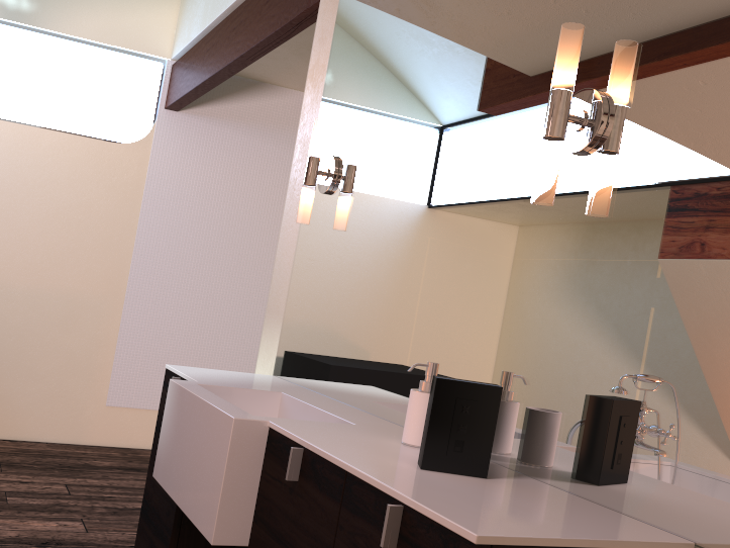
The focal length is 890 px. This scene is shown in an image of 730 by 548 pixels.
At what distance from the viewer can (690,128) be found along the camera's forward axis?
1436 mm

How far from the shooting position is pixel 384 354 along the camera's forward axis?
2252mm

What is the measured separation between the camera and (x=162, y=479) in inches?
90.3

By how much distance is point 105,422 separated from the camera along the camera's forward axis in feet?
18.6

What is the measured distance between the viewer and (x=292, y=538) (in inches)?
65.4

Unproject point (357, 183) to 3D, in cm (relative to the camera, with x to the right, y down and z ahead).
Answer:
(-2, -26, 260)

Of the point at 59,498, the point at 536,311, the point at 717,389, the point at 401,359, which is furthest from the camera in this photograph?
the point at 59,498

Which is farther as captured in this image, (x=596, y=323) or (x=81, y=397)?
(x=81, y=397)

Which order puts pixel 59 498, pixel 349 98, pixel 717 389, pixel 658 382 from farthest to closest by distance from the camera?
pixel 59 498
pixel 349 98
pixel 658 382
pixel 717 389

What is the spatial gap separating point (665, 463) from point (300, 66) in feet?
14.9

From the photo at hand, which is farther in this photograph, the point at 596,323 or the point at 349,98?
the point at 349,98

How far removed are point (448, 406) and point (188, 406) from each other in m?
0.86

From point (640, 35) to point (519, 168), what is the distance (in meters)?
0.37

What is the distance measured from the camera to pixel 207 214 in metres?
5.90

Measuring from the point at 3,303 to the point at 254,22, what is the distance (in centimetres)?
250

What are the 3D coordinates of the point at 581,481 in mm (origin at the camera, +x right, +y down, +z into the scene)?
(365, 351, 1512)

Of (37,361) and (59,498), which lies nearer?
(59,498)

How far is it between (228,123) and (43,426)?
2.28 m

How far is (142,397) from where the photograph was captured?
5.76 m

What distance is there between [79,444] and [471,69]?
4.35 metres

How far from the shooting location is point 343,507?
1485 millimetres

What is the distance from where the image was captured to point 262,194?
605 cm

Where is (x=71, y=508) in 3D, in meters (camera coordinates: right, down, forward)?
(-1.37, 1.09, 4.10)
